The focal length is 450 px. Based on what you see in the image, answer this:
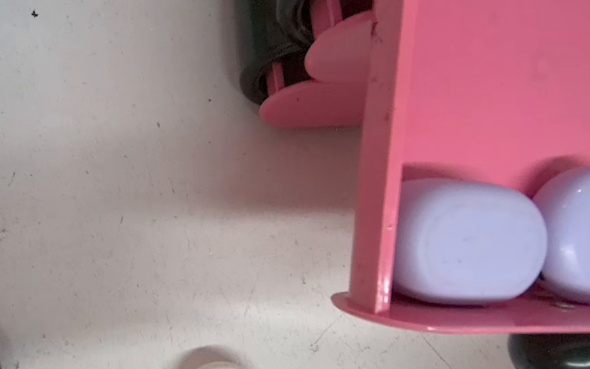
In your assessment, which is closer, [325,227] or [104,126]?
[104,126]

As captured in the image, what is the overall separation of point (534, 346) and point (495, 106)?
86 millimetres

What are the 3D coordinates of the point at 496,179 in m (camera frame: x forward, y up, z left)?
(0.202, 0.000, -0.076)

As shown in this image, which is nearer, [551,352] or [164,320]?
[551,352]

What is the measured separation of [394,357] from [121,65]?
229 millimetres

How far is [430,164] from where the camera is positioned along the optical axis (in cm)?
19.1

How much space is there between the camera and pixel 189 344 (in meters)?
0.232

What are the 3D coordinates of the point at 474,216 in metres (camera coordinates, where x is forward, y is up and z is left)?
(0.166, -0.011, -0.056)

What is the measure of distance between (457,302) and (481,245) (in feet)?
0.065

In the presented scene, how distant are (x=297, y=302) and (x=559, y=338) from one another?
122 mm

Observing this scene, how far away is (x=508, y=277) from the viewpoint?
16.9cm

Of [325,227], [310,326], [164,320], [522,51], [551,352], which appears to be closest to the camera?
[551,352]

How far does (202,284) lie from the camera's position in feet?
0.803

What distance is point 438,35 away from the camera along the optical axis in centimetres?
19.4

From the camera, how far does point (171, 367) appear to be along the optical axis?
8.85 inches

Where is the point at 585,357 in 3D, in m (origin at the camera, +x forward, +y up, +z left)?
(0.185, -0.059, -0.100)

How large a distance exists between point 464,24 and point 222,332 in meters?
0.171

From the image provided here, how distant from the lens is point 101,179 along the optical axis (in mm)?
238

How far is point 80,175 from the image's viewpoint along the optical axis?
23.4 cm

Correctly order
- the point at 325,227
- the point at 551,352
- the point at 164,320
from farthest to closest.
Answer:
the point at 325,227
the point at 164,320
the point at 551,352

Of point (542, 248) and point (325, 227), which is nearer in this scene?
point (542, 248)

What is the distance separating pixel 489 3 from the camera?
7.96 inches
